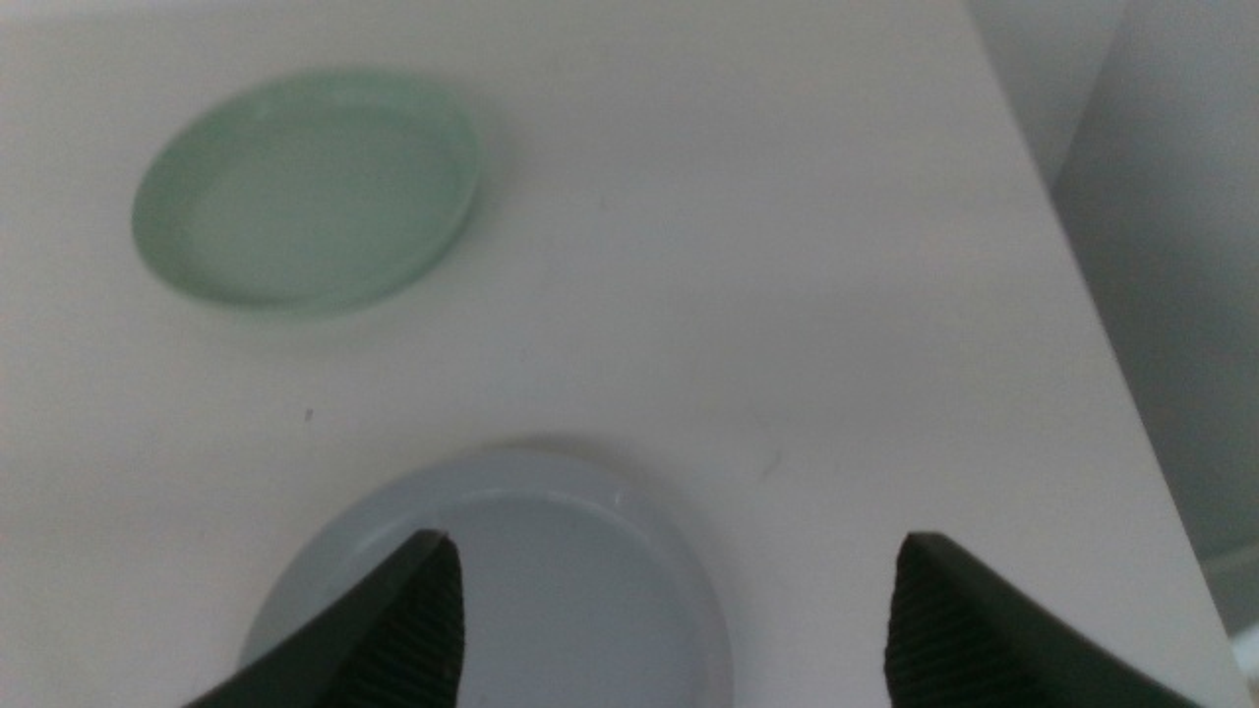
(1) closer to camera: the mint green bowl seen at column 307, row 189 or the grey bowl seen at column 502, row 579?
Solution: the grey bowl
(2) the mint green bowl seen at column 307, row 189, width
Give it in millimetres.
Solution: 194mm
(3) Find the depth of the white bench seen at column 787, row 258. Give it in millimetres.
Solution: 458mm
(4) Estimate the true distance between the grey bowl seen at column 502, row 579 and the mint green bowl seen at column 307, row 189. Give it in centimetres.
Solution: 26.8cm
